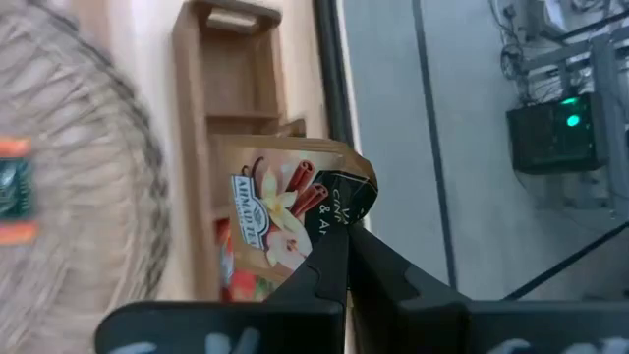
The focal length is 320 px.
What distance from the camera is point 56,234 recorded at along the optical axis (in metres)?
0.212

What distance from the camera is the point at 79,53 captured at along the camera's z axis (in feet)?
0.747

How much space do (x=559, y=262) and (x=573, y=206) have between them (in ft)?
1.497

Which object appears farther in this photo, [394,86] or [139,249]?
[394,86]

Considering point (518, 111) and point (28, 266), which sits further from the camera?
point (518, 111)

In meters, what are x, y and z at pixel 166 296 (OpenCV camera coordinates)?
(-0.117, 0.093, 0.248)

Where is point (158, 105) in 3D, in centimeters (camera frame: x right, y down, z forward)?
(-12.7, -5.9, 25.7)

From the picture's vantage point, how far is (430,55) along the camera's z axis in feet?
6.084

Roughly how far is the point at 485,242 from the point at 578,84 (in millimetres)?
1374

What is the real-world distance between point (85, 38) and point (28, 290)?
0.176 metres

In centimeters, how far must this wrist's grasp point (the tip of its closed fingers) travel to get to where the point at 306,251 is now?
1.9

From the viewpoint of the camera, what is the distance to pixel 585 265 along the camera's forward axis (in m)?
2.784

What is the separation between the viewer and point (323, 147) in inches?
4.28

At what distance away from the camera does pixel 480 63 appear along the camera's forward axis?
2.146 meters

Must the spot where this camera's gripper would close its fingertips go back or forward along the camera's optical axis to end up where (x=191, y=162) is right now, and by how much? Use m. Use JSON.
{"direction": "forward", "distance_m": 0.134}

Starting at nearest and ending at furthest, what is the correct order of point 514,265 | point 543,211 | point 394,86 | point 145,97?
point 145,97 → point 394,86 → point 514,265 → point 543,211

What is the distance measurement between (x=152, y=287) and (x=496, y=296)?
225.8cm

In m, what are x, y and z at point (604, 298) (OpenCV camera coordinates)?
(2.699, 1.122, 2.953)

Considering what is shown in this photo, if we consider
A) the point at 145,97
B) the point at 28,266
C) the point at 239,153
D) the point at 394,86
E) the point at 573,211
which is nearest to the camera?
the point at 239,153

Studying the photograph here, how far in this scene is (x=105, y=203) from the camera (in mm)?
229

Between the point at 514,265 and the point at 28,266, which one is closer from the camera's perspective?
the point at 28,266

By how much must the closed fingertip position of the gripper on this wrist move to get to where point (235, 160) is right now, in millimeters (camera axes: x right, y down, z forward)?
(-43, -25, 19)

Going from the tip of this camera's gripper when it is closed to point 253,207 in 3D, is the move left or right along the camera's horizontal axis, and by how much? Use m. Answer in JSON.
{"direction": "left", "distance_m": 0.036}

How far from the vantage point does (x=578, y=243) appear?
9.112 ft

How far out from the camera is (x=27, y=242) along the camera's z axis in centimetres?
20.3

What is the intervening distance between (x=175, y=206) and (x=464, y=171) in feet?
6.405

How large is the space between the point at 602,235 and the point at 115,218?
13.651 feet
